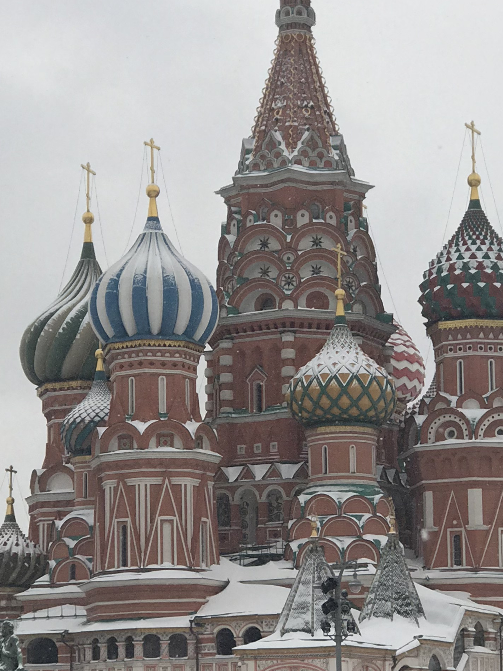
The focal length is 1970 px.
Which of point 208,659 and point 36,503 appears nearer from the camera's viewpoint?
point 208,659

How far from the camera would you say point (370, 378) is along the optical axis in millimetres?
60278

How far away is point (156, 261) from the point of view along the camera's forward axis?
6136 cm

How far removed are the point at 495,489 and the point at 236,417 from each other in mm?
9508

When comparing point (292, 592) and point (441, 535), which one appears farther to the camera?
point (441, 535)

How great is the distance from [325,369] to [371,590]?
8.29 metres

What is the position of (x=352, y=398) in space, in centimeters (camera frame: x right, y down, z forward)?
(308, 192, 5988)

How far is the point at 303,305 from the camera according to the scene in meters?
66.2

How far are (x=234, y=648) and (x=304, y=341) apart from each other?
13.6 metres

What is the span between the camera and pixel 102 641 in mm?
59662

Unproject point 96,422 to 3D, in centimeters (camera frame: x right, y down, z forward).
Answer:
(-528, 296, 6724)

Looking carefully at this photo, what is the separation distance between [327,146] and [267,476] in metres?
12.0

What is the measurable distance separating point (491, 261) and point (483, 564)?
9.91 metres

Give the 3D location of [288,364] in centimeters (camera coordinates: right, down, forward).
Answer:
(122, 97, 6513)

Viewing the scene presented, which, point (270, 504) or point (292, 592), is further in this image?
point (270, 504)

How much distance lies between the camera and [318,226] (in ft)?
219

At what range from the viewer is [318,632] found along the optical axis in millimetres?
50627

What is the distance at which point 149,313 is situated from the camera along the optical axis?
60877 mm

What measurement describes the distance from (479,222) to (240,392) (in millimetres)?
9824

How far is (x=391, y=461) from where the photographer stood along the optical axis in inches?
2593

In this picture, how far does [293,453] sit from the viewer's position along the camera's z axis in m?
64.8
